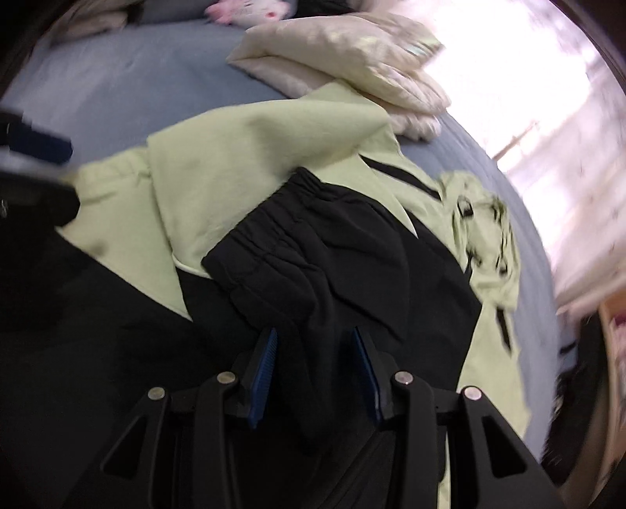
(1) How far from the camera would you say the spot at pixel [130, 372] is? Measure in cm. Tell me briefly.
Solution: In camera coordinates, the spot at pixel [130, 372] has a depth of 8.4 centimeters.
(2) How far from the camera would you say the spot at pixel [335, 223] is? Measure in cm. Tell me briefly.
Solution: In camera coordinates, the spot at pixel [335, 223] has a depth of 15.1 centimeters.
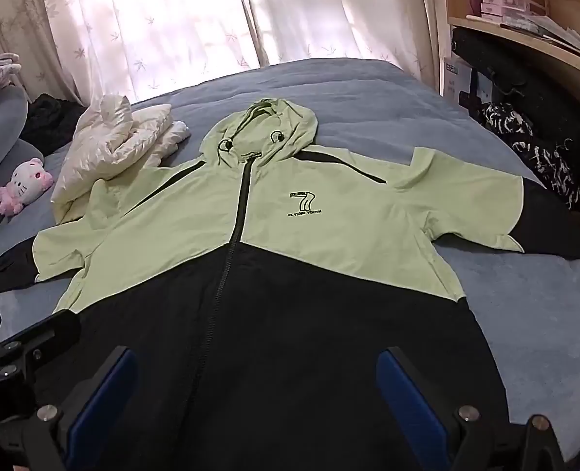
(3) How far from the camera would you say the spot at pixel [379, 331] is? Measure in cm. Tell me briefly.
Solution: In camera coordinates, the spot at pixel [379, 331] has a depth of 26.6 centimeters.
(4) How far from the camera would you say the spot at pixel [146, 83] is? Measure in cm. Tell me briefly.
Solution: In camera coordinates, the spot at pixel [146, 83] has a depth of 124.8 centimeters.
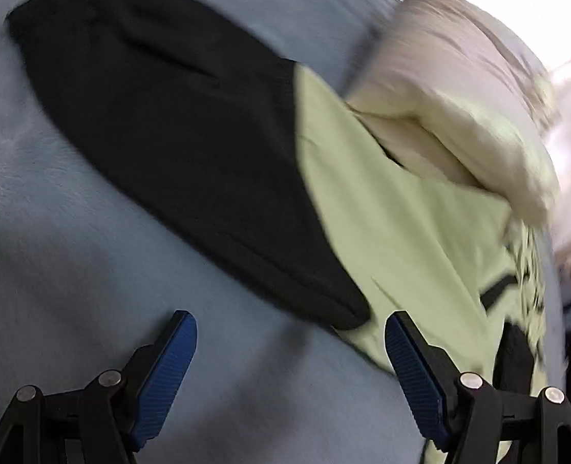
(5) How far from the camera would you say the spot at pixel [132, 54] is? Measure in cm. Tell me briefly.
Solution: In camera coordinates, the spot at pixel [132, 54] has a depth of 12.9 centimeters.
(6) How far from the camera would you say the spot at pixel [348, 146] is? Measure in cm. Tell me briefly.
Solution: In camera coordinates, the spot at pixel [348, 146] has a depth of 20.2 centimeters.
